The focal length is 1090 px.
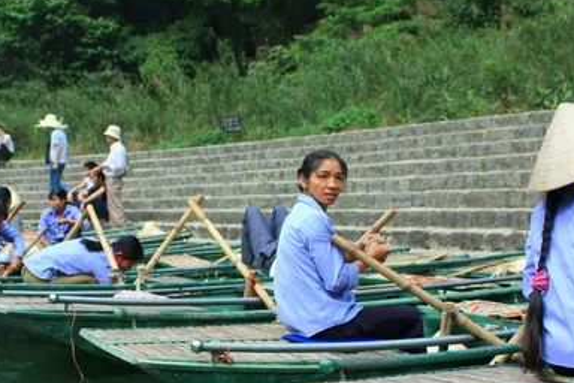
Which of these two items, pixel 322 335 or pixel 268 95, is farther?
pixel 268 95

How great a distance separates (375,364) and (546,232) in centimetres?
101

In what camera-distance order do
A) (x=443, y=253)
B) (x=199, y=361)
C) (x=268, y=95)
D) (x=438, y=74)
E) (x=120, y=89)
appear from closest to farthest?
(x=199, y=361), (x=443, y=253), (x=438, y=74), (x=268, y=95), (x=120, y=89)

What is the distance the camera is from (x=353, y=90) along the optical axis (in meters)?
16.0

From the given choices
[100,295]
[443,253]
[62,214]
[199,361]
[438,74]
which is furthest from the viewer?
[438,74]

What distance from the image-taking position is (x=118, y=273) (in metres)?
7.52

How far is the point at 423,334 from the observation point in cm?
522

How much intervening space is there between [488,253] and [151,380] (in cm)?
362

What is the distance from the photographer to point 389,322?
4982 mm

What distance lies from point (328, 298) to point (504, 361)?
83 centimetres

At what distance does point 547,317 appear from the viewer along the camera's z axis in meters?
3.78

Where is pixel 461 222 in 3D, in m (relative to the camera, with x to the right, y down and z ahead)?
(1.55, 0.27, 9.78)

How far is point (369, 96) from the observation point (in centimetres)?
1573

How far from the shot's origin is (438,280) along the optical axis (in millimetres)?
6935

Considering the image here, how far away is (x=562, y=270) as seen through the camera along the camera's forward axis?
12.1 feet

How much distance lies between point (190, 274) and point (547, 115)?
158 inches

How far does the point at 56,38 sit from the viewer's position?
25.6m

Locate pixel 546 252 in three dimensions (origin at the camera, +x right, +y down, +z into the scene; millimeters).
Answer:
(883, 207, 3755)

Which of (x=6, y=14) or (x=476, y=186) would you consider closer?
(x=476, y=186)

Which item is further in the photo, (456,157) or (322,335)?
(456,157)

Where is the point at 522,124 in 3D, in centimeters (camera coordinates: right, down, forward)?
(229, -65, 1075)

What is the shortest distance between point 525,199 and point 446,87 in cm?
510

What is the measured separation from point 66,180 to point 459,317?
44.9ft
